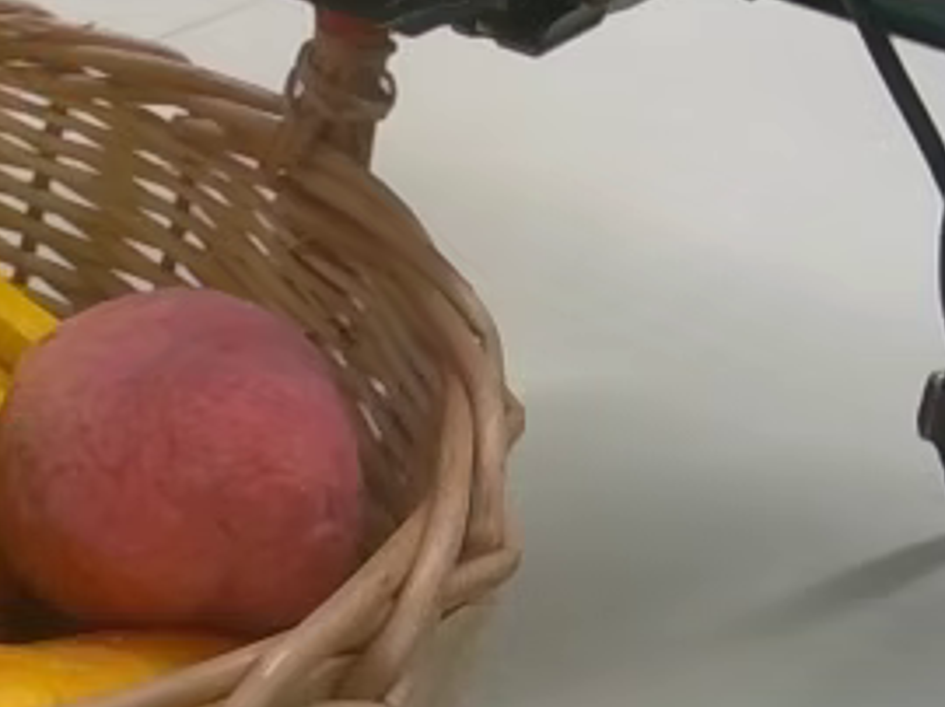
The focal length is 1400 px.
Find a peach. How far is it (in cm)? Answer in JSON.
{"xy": [180, 460], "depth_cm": 20.1}
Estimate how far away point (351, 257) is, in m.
0.240
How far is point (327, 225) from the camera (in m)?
0.244
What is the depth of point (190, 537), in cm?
20.0
